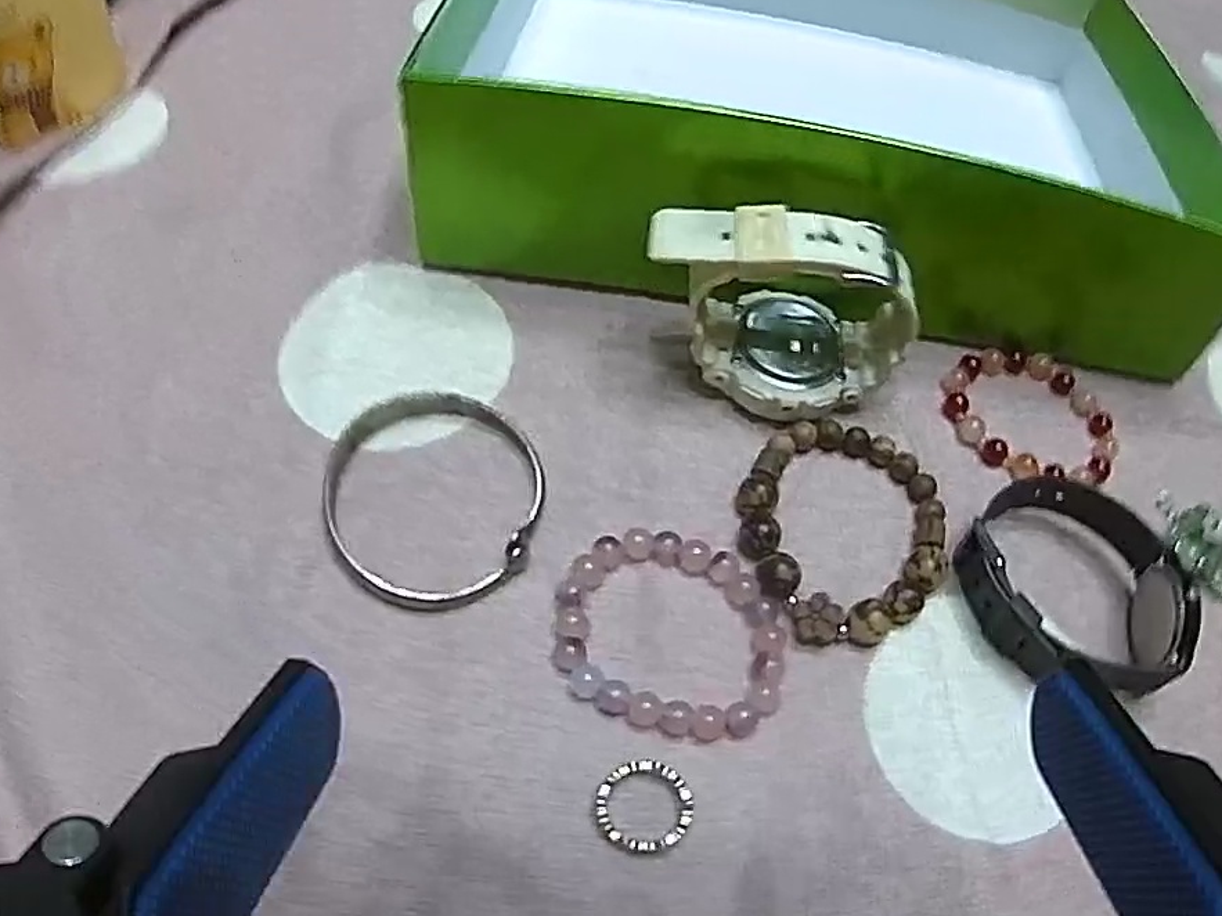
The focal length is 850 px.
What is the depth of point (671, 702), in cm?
19.1
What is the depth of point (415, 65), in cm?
20.9
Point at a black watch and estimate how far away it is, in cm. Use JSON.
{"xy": [1163, 609], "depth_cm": 20.4}
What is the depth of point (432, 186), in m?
0.23
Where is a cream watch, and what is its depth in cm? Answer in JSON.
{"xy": [786, 353], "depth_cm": 24.1}
